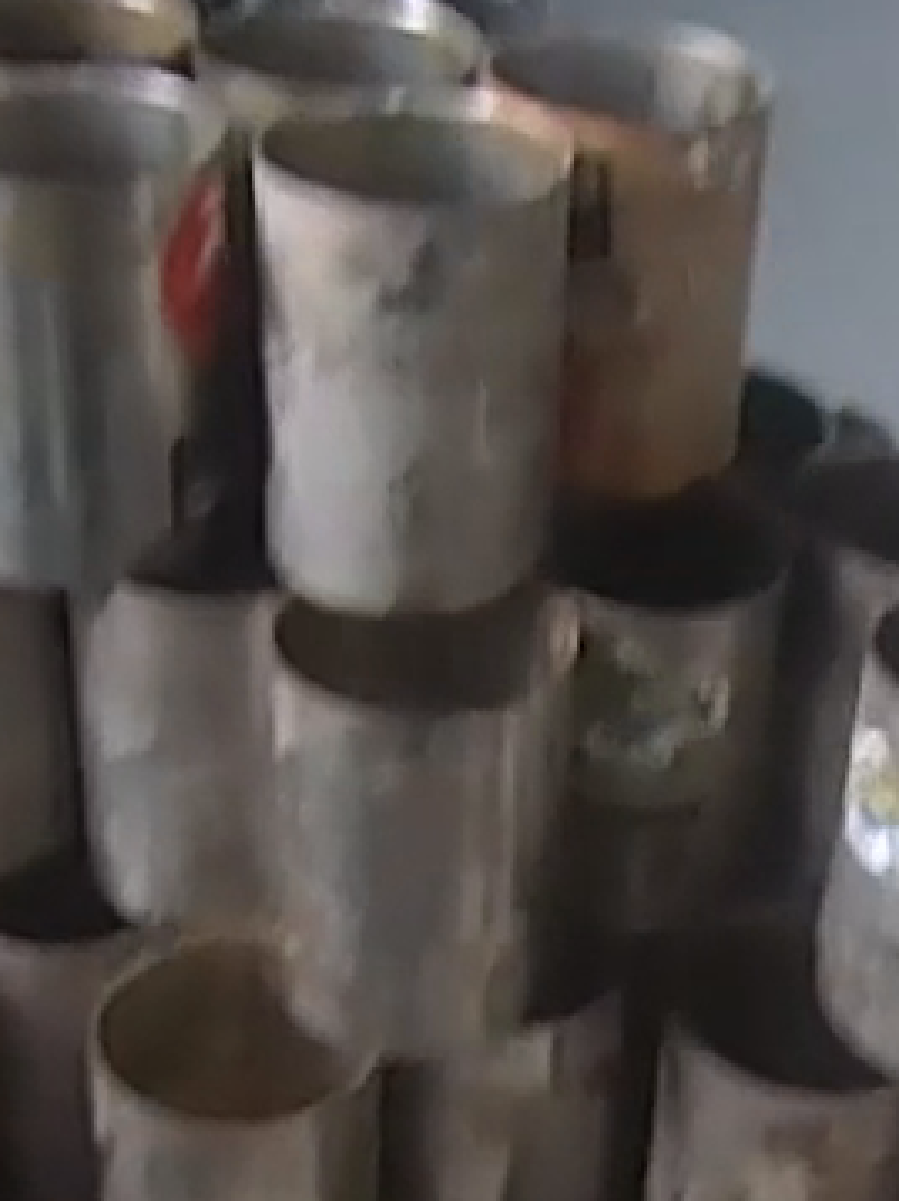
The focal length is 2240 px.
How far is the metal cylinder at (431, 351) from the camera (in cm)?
68.5
